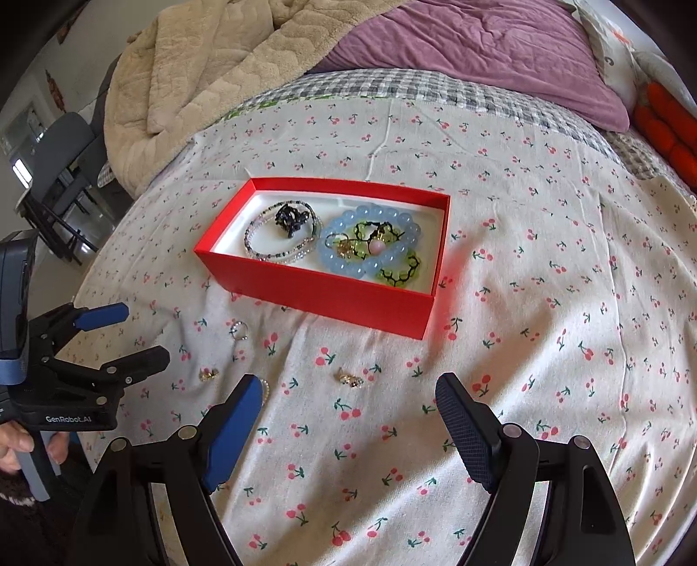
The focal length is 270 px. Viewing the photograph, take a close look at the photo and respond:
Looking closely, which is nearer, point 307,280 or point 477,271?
point 307,280

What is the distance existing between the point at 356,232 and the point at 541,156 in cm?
29.8

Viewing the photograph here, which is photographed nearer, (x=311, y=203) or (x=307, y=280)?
(x=307, y=280)

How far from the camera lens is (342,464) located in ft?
0.493

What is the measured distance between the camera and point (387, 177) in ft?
0.868

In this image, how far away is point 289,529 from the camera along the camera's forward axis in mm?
127

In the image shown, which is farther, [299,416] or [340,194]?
[340,194]

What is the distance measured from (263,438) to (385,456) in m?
0.083

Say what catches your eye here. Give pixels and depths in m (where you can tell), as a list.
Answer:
- dark chair [57,165]
- beige blanket [196,78]
- gold earring [350,379]: 0.179 m
- purple pillow [479,39]
- box [314,291]: 0.172 m

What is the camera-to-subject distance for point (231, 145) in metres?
0.374

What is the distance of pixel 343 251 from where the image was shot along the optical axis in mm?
179

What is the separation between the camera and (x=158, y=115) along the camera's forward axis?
16.88 inches

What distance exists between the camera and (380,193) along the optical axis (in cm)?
19.3

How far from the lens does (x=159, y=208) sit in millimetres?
337

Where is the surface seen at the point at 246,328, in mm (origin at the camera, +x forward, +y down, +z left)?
(206, 19, 83)

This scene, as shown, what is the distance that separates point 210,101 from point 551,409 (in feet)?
2.460

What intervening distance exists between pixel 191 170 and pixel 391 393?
19.75 inches

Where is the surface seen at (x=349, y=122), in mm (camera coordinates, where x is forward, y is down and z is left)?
(323, -265, 1)
